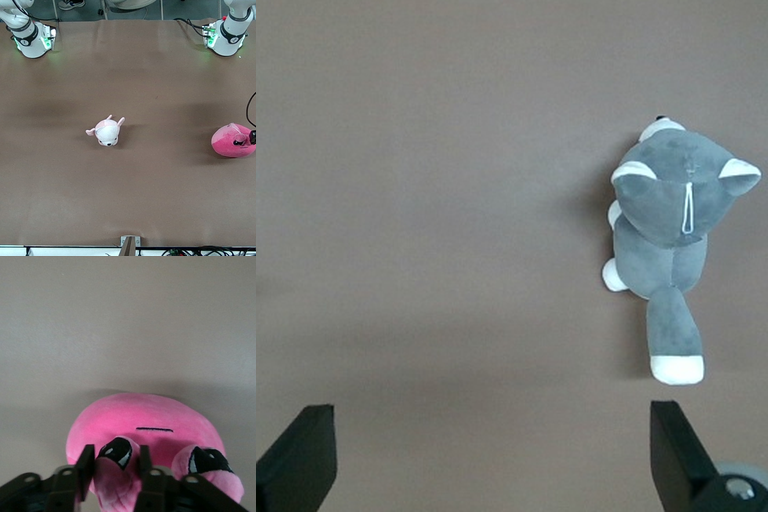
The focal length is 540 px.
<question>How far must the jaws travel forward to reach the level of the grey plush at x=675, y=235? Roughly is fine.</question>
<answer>Roughly 35 centimetres.</answer>
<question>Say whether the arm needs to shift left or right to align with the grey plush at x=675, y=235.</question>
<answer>Right.</answer>
